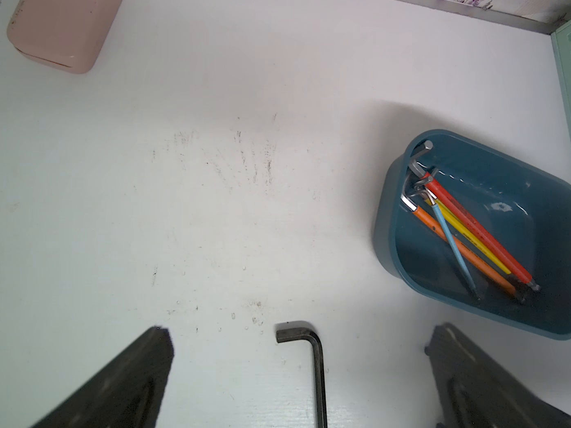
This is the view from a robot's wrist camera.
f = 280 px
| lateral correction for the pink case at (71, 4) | left |
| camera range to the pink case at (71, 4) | 283mm |
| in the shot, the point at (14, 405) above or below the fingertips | below |
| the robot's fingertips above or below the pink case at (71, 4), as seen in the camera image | below |
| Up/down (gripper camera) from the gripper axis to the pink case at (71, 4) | up |
